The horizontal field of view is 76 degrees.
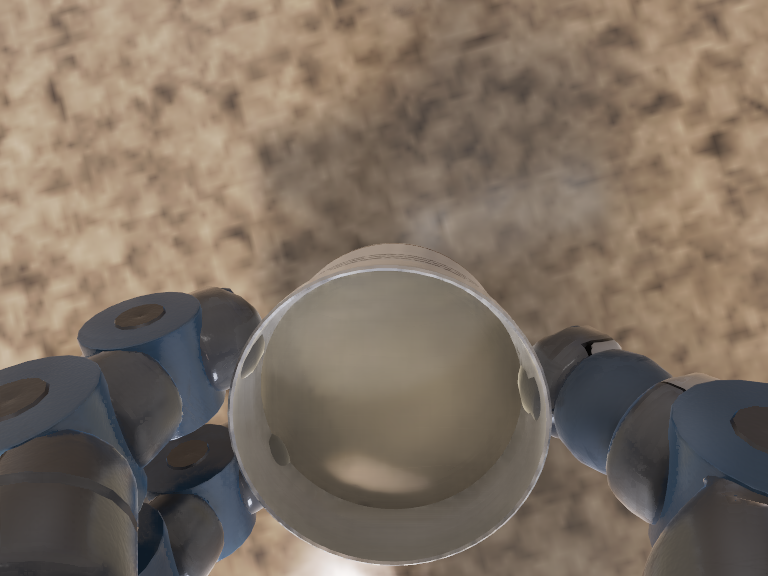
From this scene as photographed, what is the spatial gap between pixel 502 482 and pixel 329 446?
0.131 feet

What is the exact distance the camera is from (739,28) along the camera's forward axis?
7.54 inches

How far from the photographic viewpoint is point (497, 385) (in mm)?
110

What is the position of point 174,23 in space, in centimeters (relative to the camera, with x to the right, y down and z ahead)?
(-8.6, -10.9, 20.1)

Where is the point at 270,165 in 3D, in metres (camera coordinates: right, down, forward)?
(-0.046, -0.049, 0.197)

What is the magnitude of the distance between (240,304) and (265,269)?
0.324 feet

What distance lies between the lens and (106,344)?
8.2 cm

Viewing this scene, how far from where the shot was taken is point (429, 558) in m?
0.101

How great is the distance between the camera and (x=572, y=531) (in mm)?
186

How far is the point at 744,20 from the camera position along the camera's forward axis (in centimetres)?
19.1

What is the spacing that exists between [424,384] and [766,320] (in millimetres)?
157

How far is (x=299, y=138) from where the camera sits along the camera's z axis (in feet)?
0.645

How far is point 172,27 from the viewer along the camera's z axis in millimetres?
201

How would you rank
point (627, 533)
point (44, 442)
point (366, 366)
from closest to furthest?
point (44, 442) < point (366, 366) < point (627, 533)

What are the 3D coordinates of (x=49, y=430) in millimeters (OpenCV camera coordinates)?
(-43, 18, 63)

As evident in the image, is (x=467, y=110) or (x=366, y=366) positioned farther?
(x=467, y=110)

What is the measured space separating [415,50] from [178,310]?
153mm

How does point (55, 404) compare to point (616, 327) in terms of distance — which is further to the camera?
point (616, 327)

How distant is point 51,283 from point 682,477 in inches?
8.71

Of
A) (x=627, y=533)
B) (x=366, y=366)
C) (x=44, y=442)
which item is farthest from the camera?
(x=627, y=533)

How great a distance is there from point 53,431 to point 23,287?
0.172 meters

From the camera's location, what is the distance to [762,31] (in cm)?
19.1

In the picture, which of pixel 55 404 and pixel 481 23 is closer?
pixel 55 404
